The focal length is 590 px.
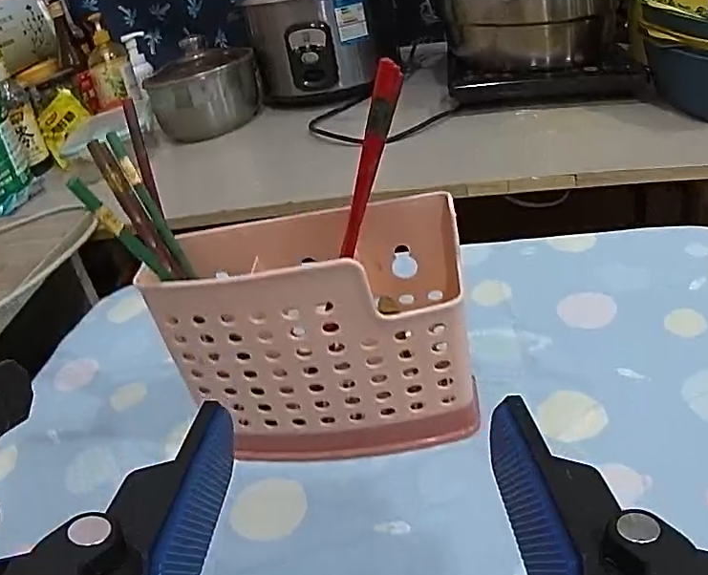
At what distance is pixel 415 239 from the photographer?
0.355m

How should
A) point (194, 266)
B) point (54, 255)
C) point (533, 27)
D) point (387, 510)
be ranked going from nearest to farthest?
point (387, 510) < point (194, 266) < point (54, 255) < point (533, 27)

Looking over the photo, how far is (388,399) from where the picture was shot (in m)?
0.354

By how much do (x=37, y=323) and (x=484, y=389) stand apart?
0.556 meters

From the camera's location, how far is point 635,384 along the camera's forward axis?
36.8cm

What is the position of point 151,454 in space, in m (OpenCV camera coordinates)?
(-0.151, 0.125, 0.412)

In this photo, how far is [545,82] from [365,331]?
21.74 inches

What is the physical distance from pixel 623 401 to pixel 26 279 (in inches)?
22.37

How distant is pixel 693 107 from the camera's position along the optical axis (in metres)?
0.635

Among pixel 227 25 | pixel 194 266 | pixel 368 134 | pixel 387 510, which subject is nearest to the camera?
pixel 368 134

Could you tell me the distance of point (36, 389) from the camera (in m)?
0.502

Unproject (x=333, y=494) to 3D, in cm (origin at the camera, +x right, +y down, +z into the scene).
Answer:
(-1.3, 12.9, 35.3)

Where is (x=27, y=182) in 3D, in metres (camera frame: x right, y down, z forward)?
(-0.528, -0.165, 0.843)

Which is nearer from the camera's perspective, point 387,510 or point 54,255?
point 387,510

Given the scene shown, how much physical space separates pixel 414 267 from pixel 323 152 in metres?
0.408

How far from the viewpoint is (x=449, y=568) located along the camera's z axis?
11.56 inches

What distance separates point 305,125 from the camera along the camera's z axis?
84.4 centimetres

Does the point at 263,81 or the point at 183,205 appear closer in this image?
the point at 183,205

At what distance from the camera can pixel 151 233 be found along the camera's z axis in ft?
1.158

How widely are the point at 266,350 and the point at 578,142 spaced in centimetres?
47.3

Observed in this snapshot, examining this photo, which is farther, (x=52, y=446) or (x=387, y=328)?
(x=52, y=446)

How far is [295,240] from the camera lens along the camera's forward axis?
0.366 metres

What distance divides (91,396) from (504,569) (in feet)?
1.217
